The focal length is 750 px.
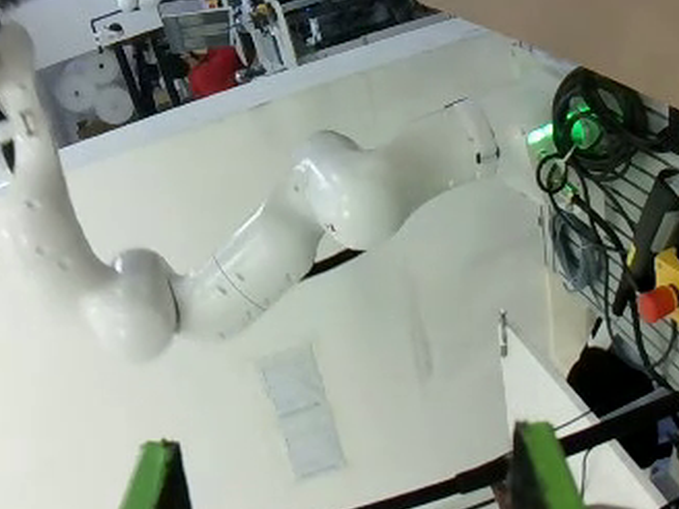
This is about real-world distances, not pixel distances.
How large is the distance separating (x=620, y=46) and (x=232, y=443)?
6.415 ft

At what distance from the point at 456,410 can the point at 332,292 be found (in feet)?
2.219

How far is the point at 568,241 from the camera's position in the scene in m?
1.116

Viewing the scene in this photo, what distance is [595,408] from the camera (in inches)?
57.92

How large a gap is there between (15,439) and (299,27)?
2.214 meters

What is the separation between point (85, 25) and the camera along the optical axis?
476.2 cm

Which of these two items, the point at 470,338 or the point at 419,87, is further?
the point at 470,338

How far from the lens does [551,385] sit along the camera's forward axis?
1.161 metres

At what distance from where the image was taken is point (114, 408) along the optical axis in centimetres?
215.2

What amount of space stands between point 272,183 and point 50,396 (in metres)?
0.916

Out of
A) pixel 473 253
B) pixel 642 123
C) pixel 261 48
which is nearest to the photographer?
pixel 642 123

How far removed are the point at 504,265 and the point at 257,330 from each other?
769mm

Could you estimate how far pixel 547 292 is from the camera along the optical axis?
7.725ft

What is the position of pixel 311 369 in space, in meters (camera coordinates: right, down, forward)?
(-0.083, 0.349, 2.259)

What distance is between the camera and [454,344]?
2.354 m

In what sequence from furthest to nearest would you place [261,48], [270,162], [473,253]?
[261,48] → [473,253] → [270,162]

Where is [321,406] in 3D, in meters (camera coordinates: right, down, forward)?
(-0.053, 0.479, 2.331)

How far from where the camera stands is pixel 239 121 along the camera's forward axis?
1.892m

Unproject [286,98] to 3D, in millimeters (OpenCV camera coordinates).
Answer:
(-134, -401, 1897)

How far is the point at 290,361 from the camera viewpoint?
7.302 feet

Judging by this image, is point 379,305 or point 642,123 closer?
point 642,123

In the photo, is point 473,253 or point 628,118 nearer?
point 628,118

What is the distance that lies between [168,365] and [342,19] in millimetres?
1966
